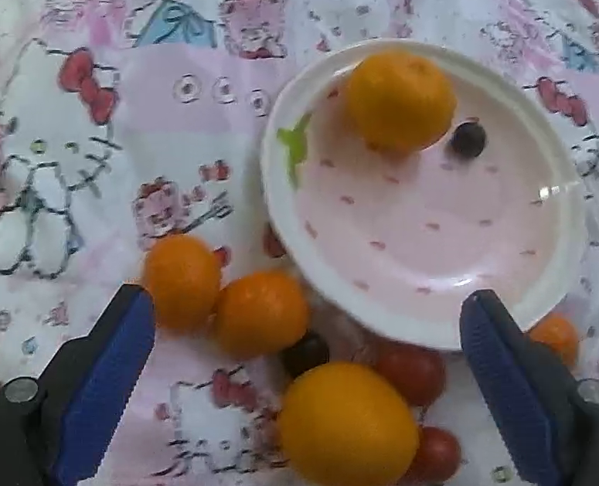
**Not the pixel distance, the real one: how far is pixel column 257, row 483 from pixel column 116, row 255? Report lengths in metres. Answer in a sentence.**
The actual distance between pixel column 257, row 483 and pixel column 116, row 255 is close to 0.130 m.

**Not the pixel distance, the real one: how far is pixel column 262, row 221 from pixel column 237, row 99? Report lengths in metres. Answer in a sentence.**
The actual distance between pixel column 262, row 221 and pixel column 237, row 99 is close to 0.075 m.

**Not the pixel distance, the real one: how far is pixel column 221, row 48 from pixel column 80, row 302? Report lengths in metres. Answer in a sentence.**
The actual distance between pixel column 221, row 48 and pixel column 80, row 302 is close to 0.171 m.

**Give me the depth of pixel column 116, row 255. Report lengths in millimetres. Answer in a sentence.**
In this image, the depth of pixel column 116, row 255 is roughly 225 mm.

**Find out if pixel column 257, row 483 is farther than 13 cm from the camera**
yes

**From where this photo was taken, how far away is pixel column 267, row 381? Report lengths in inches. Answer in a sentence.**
The camera is separated from pixel column 267, row 381 by 8.9 in.

